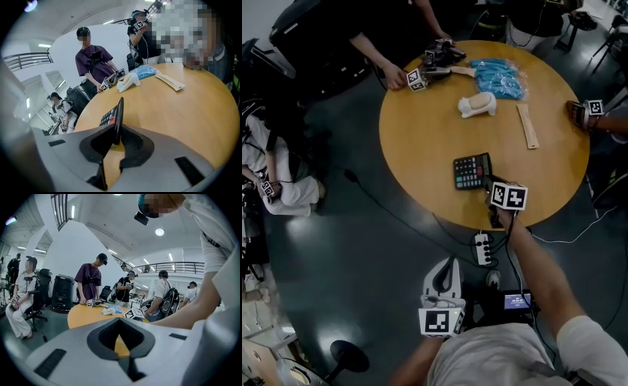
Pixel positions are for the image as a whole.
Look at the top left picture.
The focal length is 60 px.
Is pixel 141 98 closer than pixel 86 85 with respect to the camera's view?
Yes

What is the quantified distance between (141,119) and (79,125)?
0.339 meters

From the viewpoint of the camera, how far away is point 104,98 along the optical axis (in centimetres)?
40.6

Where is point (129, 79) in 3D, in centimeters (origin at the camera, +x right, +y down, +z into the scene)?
(5.5, -9.7, 31.4)

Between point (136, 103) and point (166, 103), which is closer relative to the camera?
point (166, 103)

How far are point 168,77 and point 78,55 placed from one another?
96.2 centimetres

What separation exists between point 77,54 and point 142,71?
2.767 ft

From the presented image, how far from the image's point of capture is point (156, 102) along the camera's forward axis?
17.5cm

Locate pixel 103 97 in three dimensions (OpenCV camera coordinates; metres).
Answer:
(-0.127, 0.011, 0.432)

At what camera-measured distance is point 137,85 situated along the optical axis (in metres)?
0.329

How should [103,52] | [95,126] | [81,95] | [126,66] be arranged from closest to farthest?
[95,126] → [103,52] → [81,95] → [126,66]

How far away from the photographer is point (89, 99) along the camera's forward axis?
6.054 ft

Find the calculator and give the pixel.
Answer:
(113, 114)

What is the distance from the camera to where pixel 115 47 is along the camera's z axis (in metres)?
1.682

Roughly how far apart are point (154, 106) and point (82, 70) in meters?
0.810

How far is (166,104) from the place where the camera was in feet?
0.480

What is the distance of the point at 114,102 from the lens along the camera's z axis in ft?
0.980

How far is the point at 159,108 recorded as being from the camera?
15.0 cm
